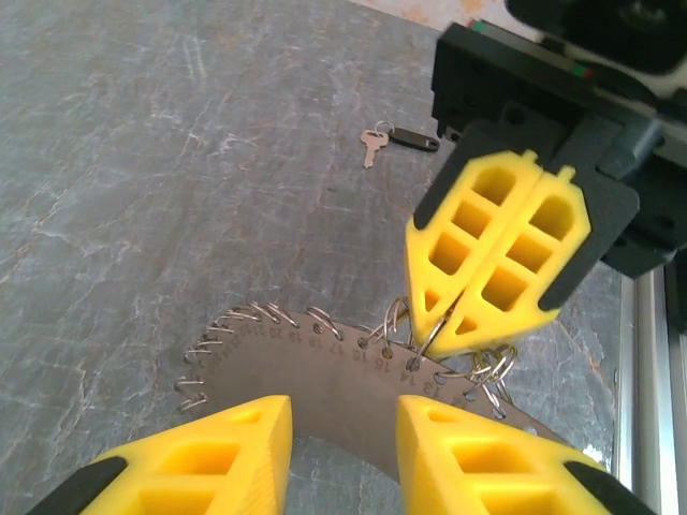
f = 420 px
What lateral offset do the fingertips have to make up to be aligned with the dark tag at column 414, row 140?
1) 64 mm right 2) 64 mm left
1
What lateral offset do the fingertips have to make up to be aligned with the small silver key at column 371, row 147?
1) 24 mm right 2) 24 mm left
1
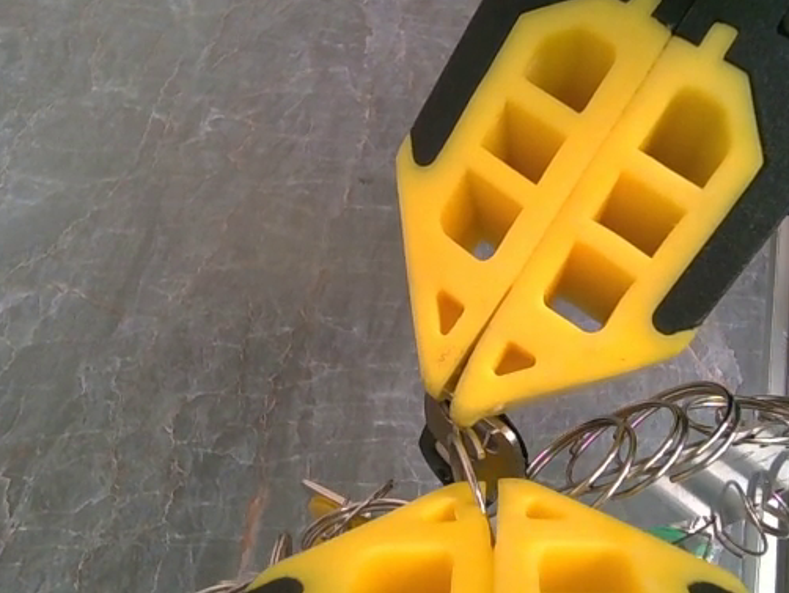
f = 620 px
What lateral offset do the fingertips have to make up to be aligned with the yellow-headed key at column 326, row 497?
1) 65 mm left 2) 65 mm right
1
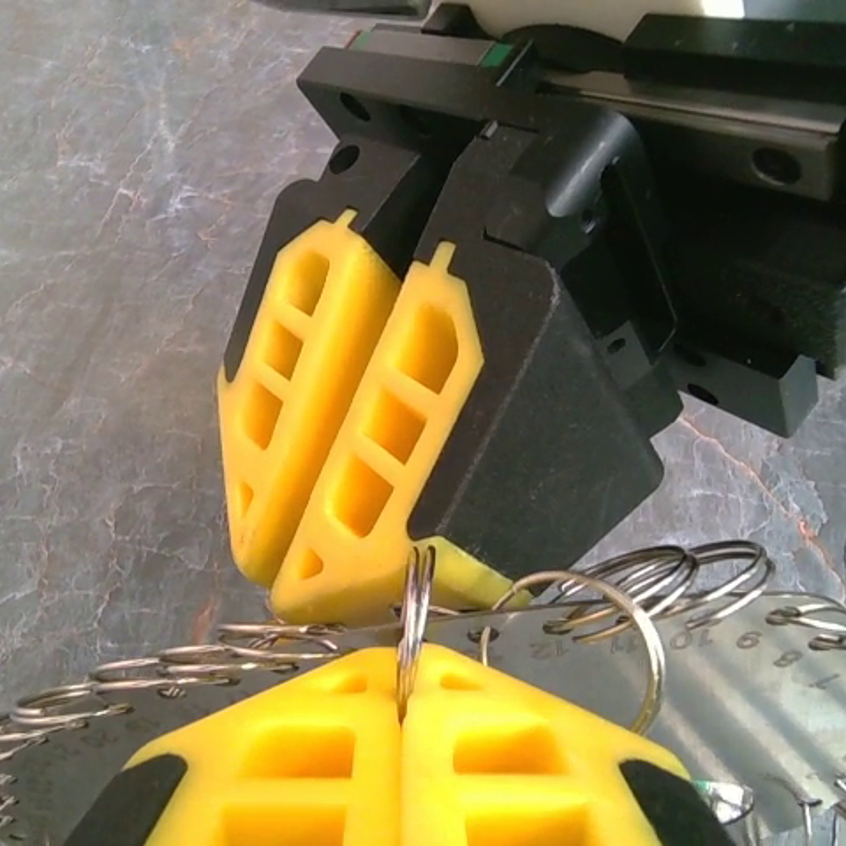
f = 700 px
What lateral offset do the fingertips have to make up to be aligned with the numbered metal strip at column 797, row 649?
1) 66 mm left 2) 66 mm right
2
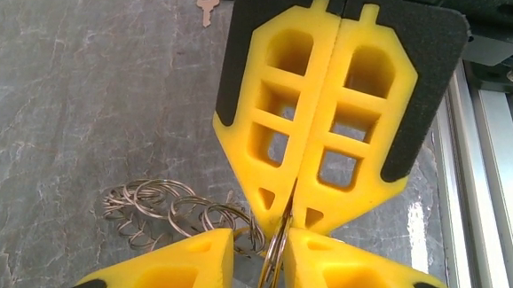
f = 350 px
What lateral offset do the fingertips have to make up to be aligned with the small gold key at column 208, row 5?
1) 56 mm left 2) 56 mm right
1
